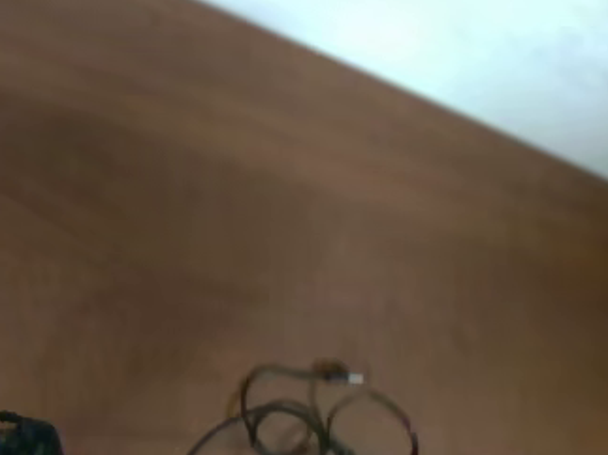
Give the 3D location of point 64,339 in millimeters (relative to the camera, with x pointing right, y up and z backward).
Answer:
(-155, -74, -417)

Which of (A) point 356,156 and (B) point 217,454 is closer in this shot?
(B) point 217,454

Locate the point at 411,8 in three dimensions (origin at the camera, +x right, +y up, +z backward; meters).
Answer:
(0.099, 0.199, -0.554)

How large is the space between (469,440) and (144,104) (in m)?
0.40

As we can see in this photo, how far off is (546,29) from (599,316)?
34.0cm

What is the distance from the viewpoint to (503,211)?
0.66 meters

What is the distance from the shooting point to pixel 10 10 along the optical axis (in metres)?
0.48

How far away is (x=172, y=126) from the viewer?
1.668 ft

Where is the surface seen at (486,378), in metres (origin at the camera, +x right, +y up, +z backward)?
(0.177, -0.147, -0.572)

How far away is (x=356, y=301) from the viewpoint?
0.53 metres

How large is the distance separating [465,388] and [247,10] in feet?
1.33

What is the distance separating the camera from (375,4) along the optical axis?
55.4 centimetres

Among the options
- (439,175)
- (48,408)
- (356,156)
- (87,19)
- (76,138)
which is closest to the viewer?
(48,408)

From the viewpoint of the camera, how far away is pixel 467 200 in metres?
0.64

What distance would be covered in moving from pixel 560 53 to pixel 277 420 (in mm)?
435

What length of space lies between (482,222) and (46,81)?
429mm

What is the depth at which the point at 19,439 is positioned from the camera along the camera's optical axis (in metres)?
0.09

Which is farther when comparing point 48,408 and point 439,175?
point 439,175

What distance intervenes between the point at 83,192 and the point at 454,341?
1.138 ft

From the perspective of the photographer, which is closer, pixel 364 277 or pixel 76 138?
pixel 76 138

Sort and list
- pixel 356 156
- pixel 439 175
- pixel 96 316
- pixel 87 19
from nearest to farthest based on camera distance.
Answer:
pixel 96 316 → pixel 87 19 → pixel 356 156 → pixel 439 175

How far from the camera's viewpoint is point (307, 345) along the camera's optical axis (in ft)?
1.63

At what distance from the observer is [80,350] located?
41.9cm
